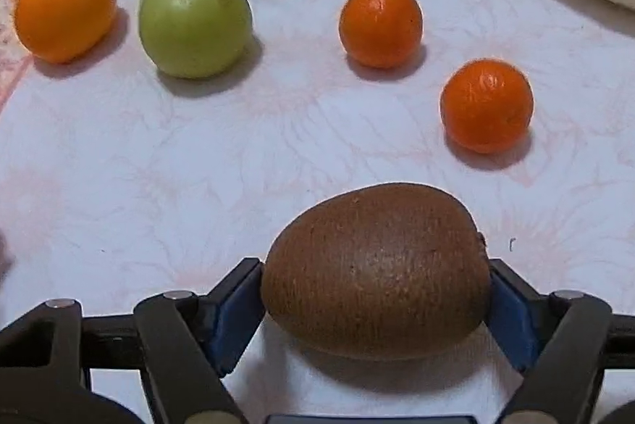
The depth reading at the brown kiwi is 119 mm.
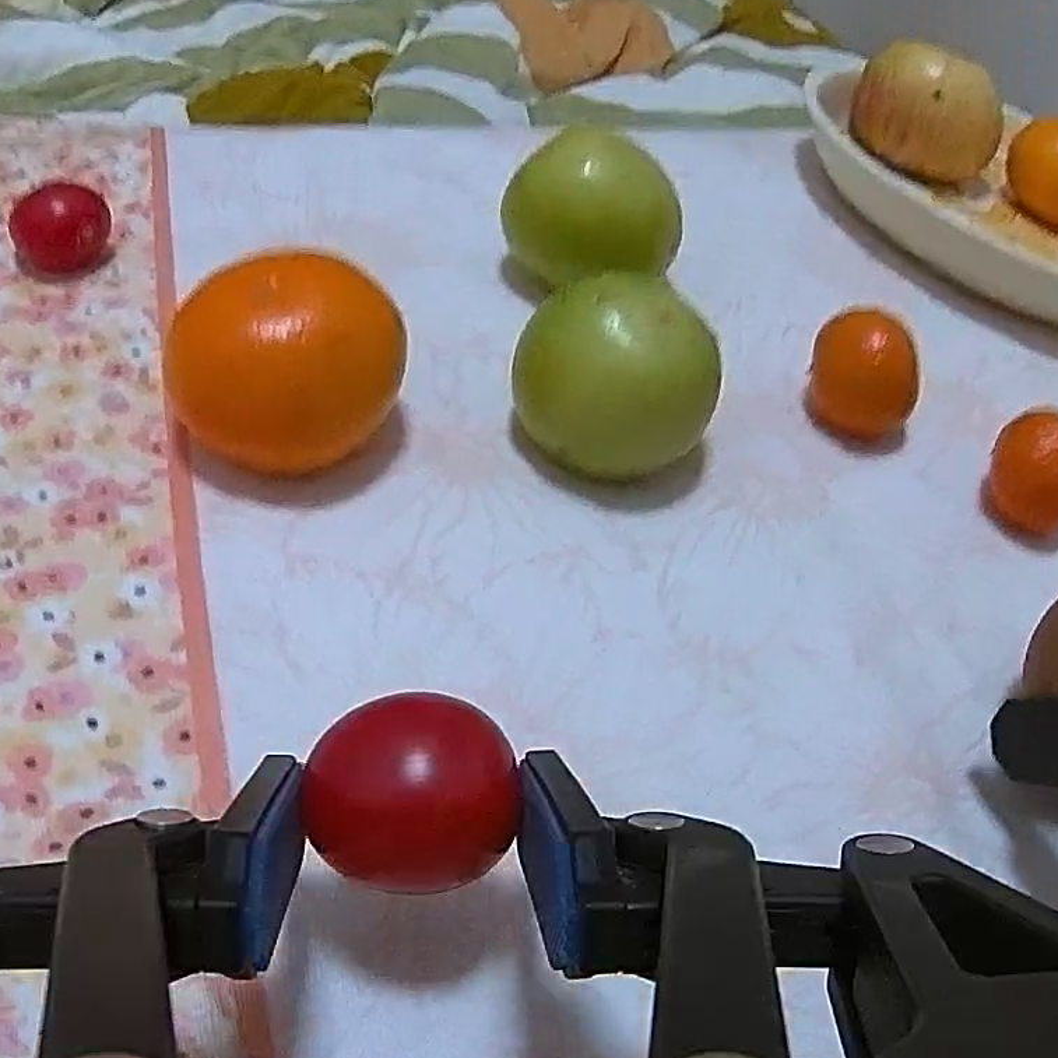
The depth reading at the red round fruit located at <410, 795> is 140 mm.
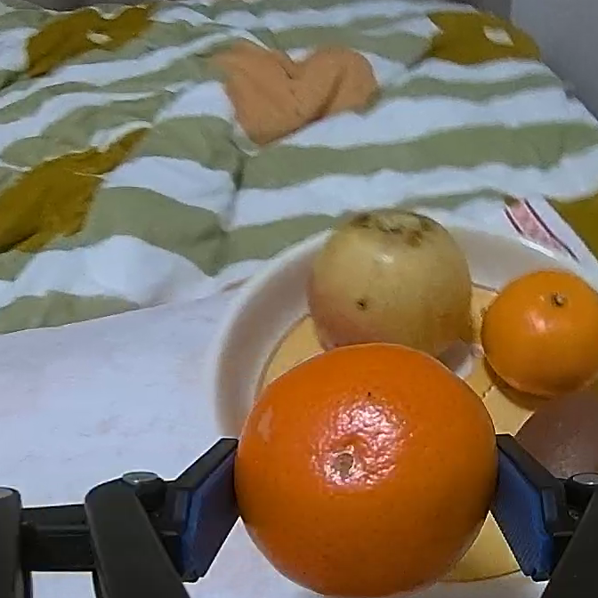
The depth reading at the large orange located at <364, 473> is 121 mm.
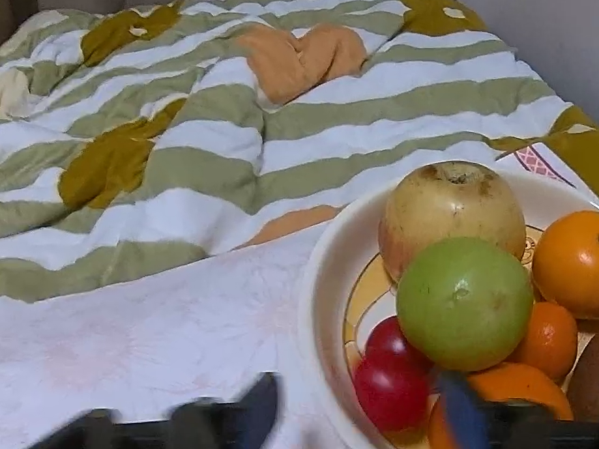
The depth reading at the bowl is 242 mm.
